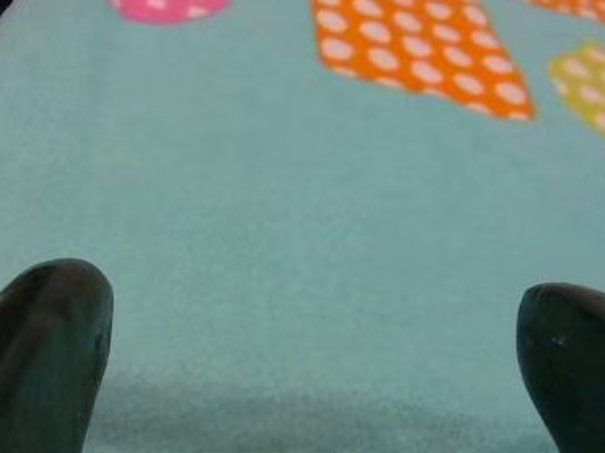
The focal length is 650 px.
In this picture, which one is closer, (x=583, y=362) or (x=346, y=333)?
(x=583, y=362)

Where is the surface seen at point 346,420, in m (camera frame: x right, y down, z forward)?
(0.015, 0.066, 0.214)

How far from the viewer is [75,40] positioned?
28.6 cm

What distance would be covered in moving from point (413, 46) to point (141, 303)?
0.836ft

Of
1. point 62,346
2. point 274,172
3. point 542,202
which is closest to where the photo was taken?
point 62,346

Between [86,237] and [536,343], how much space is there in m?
0.162

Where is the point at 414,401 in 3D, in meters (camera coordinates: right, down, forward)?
(0.039, 0.062, 0.223)

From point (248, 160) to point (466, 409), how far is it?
0.132 m

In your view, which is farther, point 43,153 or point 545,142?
point 545,142

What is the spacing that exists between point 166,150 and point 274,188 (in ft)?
0.152

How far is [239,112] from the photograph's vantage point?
0.963ft

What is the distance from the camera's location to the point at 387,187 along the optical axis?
293mm

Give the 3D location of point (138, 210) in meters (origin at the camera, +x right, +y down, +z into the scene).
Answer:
(-0.060, -0.006, 0.234)

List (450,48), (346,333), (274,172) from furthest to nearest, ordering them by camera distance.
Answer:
1. (450,48)
2. (274,172)
3. (346,333)

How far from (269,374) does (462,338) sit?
0.083 metres

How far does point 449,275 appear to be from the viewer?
0.879 feet

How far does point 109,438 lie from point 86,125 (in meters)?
0.129

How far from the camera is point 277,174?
27.4 cm

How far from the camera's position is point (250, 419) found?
0.200 meters

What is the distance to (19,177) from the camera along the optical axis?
0.226 meters

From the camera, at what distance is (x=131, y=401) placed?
0.185 m

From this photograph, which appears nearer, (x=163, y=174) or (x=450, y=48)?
(x=163, y=174)

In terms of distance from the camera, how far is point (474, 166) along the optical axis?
0.327 metres
